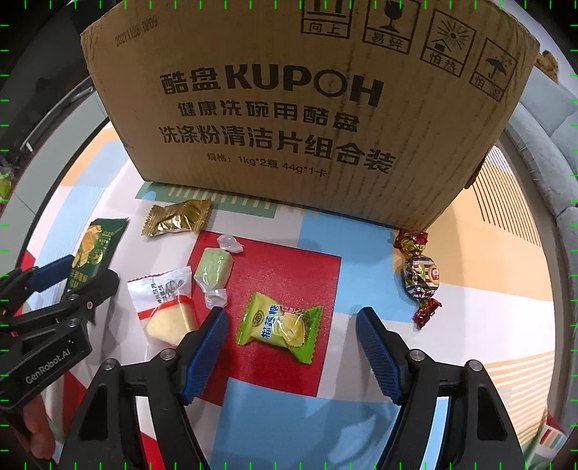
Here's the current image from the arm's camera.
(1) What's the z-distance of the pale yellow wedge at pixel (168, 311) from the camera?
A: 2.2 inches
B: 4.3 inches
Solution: B
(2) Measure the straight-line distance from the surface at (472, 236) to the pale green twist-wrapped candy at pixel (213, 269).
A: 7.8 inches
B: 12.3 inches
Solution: A
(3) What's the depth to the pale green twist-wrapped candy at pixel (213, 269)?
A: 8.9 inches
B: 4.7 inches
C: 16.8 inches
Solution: B
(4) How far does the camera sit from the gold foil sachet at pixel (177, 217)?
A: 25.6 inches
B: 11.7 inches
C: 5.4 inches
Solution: C
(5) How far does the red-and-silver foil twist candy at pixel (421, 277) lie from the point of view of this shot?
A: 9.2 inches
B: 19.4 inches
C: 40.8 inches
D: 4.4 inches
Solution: D
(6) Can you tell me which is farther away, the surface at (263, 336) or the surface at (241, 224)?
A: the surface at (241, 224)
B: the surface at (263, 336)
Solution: A
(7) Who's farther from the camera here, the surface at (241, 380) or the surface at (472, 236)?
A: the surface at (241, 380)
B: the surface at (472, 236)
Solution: B
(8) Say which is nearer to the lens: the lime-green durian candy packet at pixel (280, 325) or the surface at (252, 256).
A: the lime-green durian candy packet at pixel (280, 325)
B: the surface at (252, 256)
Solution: A
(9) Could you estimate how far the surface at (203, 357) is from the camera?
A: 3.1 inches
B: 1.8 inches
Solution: A
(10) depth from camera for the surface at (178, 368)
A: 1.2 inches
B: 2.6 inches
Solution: B
